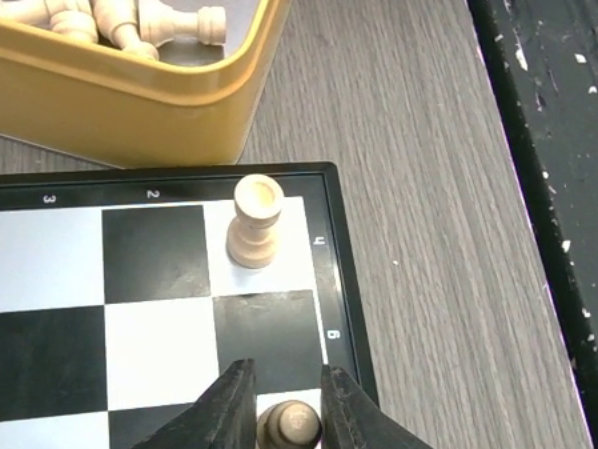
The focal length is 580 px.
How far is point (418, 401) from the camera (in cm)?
19.2
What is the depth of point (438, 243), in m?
0.213
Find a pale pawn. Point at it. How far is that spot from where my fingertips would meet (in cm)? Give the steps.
Where the fingertips would meet: pixel (284, 376), depth ≈ 14.9 cm
Pale pawn: pixel (165, 23), depth ≈ 20.5 cm
Ahead = object depth - fingertip depth = 20.5 - 14.9 = 5.6 cm
Right of the fingertips ≈ -4.4 cm
Down from the fingertips ≈ -11.9 cm
Total distance = √(ahead² + right² + down²) = √(5.6² + (-4.4)² + (-11.9)²) = 13.9 cm
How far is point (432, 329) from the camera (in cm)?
20.2
